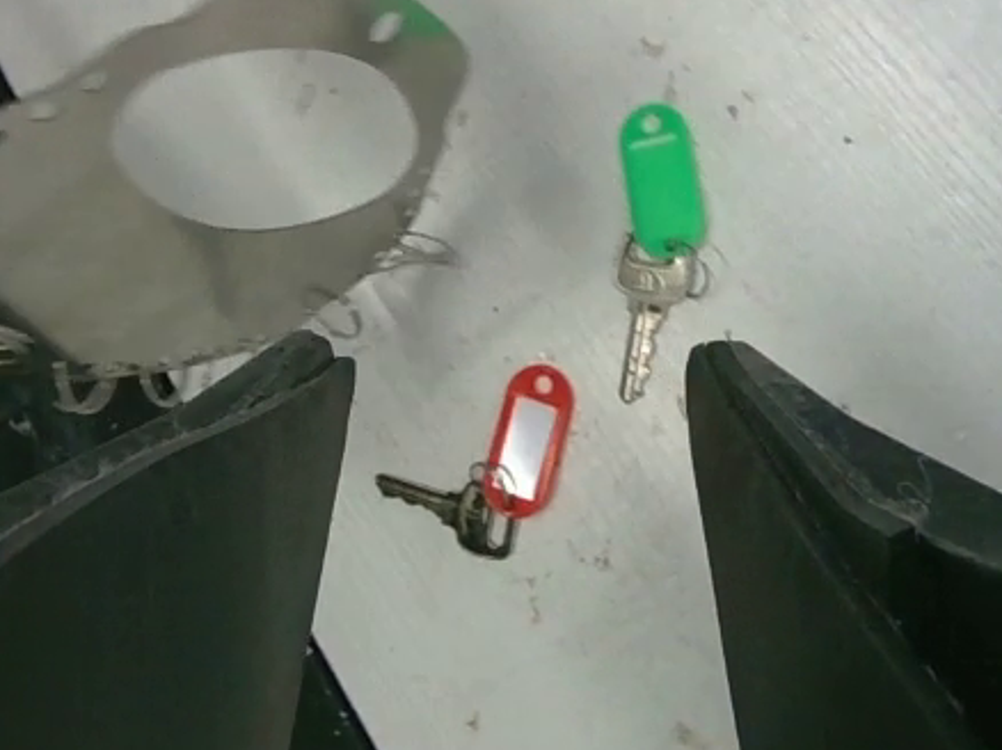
Question: If someone blew on the curved silver plate located at <145, 291> from the side facing away from the middle of the photo, which way would it drift in the image, left or right?
(A) right (B) left
Answer: A

Question: To hold on to the part of the curved silver plate located at <145, 291> with a single half-width crop, which side should I cut away, left or right?
(A) right (B) left
Answer: A

